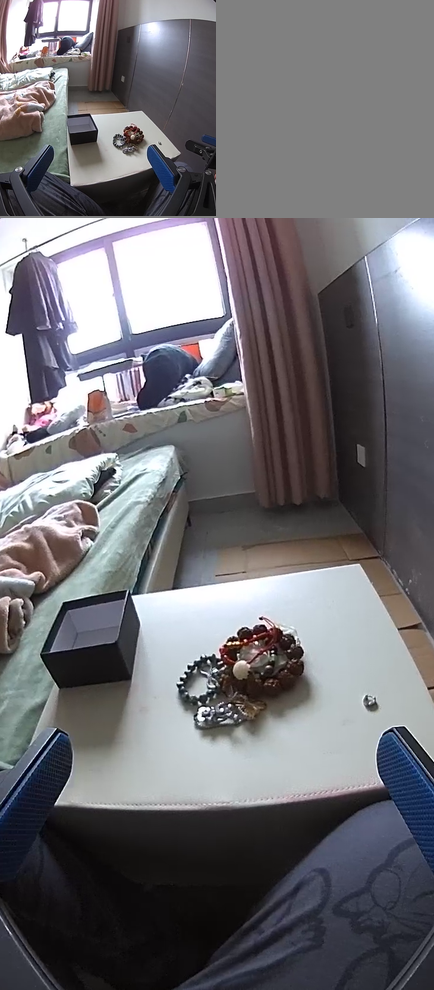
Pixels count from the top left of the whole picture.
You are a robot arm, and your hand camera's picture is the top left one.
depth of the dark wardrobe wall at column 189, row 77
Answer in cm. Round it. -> From the lens, the dark wardrobe wall at column 189, row 77 is about 61 centimetres away.
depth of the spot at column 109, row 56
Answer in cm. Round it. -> From the lens, the spot at column 109, row 56 is about 170 centimetres away.
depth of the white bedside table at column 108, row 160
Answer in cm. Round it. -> From the lens, the white bedside table at column 108, row 160 is about 34 centimetres away.
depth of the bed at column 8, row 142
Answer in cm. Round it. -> From the lens, the bed at column 8, row 142 is about 30 centimetres away.
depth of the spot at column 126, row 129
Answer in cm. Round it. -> From the lens, the spot at column 126, row 129 is about 45 centimetres away.
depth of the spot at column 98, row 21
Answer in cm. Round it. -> From the lens, the spot at column 98, row 21 is about 133 centimetres away.
